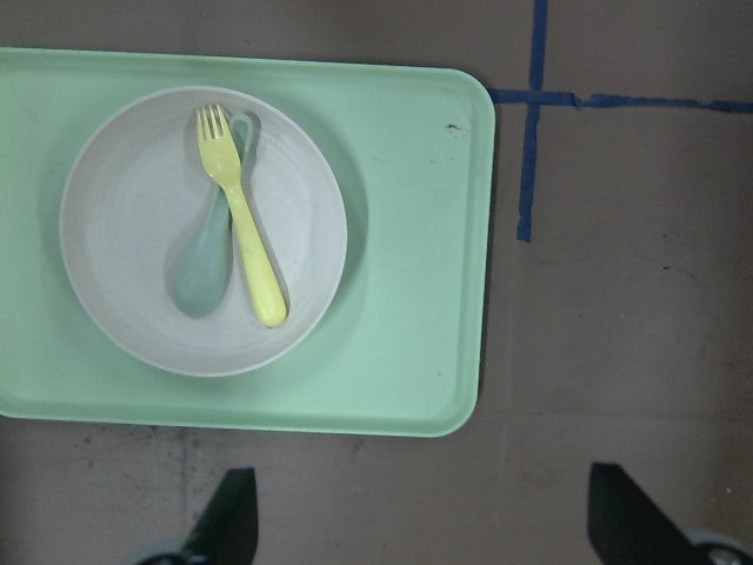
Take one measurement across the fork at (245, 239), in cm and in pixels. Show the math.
Physical span ≈ 16.4 cm
Edge pixels: (203, 106), (274, 327)
Span in the image = sqrt((274 - 203)^2 + (327 - 106)^2) = 232 px
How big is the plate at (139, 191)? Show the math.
Physical span ≈ 20.5 cm
Edge pixels: (203, 87), (203, 376)
Span in the image = 376 - 87 = 289 px
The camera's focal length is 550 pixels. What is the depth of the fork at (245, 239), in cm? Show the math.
Depth = focal length * physical span / span in the image = 550 * 16.4 / 232 = 38.9 cm
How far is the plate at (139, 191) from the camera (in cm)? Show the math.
Depth = focal length * physical span / span in the image = 550 * 20.5 / 289 = 39.0 cm
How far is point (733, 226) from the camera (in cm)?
41.0
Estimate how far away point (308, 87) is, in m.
0.397
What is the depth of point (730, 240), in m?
0.412
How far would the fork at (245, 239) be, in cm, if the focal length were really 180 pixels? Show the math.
Depth = focal length * physical span / span in the image = 180 * 16.4 / 232 = 12.7 cm
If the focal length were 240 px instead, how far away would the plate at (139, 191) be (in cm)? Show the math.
Depth = focal length * physical span / span in the image = 240 * 20.5 / 289 = 17.0 cm
